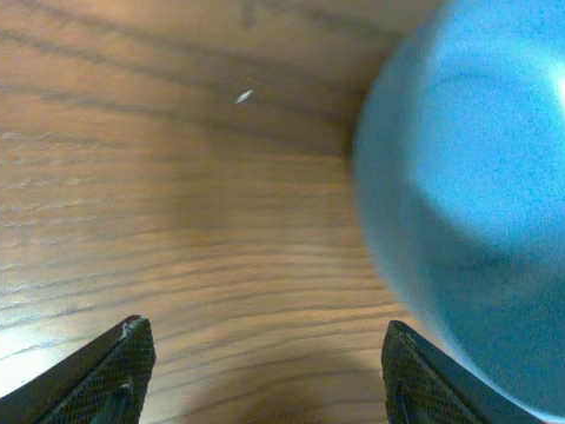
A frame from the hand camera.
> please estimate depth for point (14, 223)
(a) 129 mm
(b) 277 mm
a
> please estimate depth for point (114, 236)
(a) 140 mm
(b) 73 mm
a
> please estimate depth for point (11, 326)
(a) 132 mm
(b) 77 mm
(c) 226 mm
a
